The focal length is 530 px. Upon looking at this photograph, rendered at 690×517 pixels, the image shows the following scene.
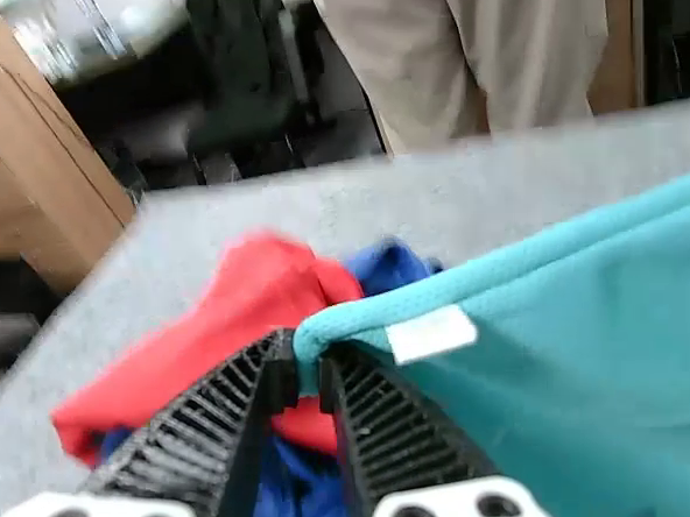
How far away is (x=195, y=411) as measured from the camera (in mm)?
99

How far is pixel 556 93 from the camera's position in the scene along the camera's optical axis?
704 mm

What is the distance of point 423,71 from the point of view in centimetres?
67.0

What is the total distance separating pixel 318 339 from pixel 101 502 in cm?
6.0

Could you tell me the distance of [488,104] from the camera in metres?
0.72

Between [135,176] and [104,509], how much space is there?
239.4 centimetres

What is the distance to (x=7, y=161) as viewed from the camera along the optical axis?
1.55 m

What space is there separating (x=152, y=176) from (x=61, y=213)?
64.2 cm

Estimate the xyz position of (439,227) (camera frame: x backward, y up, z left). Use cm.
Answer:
(-42.8, 2.5, -7.6)

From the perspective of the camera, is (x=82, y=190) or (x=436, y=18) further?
(x=82, y=190)

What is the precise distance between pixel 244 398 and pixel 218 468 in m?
0.02

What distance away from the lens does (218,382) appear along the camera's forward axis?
108mm

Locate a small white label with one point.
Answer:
[430,333]

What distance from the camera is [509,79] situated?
685mm

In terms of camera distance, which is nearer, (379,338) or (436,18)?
(379,338)

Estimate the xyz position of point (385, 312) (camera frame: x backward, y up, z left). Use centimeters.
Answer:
(-12.4, -1.3, -0.9)

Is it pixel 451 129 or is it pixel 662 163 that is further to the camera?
pixel 451 129

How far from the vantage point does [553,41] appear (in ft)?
2.14
